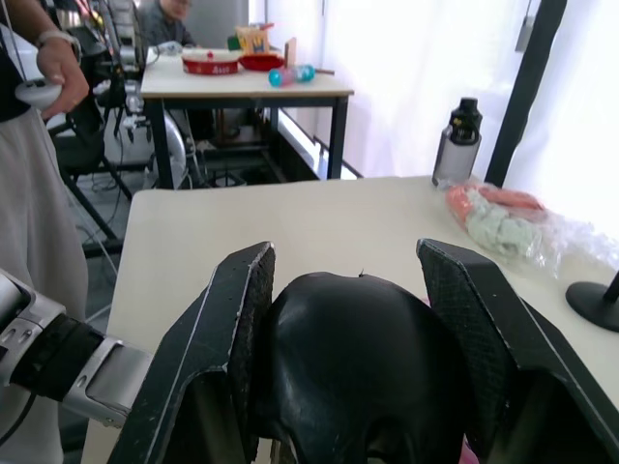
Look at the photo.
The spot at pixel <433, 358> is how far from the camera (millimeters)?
67 millimeters
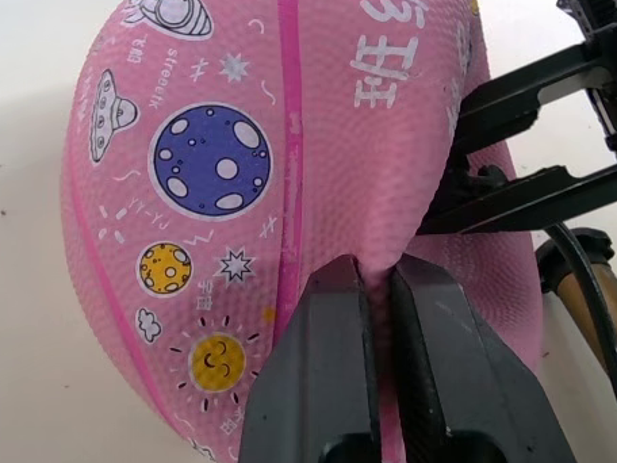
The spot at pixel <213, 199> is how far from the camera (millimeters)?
106 millimeters
